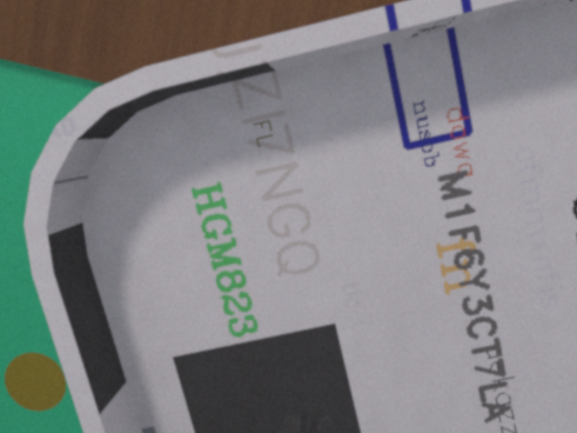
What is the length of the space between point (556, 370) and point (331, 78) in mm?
91

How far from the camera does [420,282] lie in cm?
13.5

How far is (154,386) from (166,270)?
31 millimetres

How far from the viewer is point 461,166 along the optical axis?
13.0 centimetres

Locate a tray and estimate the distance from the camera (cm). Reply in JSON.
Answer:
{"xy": [391, 251], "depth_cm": 13.4}

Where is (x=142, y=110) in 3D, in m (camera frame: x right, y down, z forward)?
(-0.034, -0.025, 0.134)

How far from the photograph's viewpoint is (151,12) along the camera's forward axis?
0.133m

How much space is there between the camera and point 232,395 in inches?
5.65

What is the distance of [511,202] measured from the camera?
0.426 ft

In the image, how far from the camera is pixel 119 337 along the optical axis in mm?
143

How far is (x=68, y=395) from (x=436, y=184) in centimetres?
11.3

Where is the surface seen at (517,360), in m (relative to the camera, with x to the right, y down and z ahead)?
(0.057, 0.036, 0.136)

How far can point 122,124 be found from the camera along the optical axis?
0.439ft

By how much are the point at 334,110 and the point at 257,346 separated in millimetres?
62

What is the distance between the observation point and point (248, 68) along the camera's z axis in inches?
4.59
